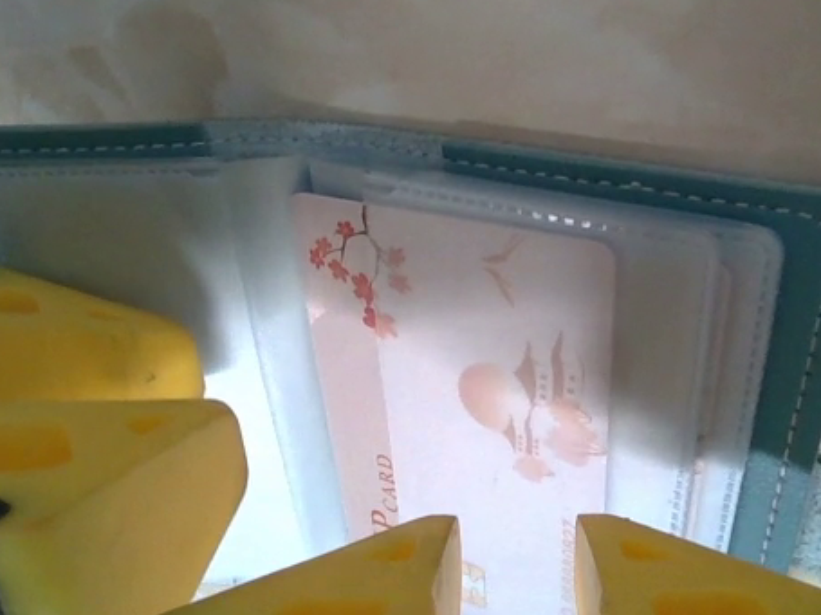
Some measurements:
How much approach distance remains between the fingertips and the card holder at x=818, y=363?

Around 12 mm forward.

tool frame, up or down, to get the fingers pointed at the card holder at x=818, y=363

Go up.

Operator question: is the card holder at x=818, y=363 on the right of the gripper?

Yes.

